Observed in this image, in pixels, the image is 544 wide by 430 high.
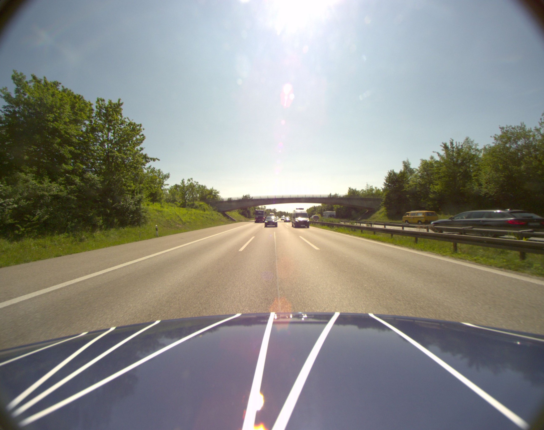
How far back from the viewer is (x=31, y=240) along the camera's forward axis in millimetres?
10858

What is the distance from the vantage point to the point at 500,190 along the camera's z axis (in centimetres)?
2467

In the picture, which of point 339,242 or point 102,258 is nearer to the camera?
point 102,258

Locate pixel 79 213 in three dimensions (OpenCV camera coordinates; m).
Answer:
(-14.01, -0.29, 13.85)

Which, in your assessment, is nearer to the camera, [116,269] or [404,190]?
[116,269]

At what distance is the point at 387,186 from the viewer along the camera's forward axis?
49047 millimetres

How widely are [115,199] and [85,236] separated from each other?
15.6ft

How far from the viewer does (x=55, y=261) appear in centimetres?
819

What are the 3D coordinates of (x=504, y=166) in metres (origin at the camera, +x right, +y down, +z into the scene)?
(27.26, -5.97, 22.50)

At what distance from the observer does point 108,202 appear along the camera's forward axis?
16215 mm

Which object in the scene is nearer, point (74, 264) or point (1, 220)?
point (74, 264)

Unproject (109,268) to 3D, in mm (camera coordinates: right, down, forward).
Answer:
(-5769, 1807, 6736)

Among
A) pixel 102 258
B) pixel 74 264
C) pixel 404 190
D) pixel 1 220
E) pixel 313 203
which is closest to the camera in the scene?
pixel 74 264

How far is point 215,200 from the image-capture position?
6385 cm

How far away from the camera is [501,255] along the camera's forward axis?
666 cm

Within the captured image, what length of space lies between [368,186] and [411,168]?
2755 centimetres

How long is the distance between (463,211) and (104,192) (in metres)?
48.2

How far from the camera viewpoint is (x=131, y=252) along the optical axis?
989 cm

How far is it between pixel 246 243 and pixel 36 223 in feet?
40.5

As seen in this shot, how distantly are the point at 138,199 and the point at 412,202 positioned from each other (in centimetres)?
5028

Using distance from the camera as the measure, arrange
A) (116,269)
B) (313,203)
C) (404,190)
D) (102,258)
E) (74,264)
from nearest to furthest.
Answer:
1. (116,269)
2. (74,264)
3. (102,258)
4. (404,190)
5. (313,203)

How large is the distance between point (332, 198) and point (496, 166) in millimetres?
40446

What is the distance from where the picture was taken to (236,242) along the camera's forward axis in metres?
12.5
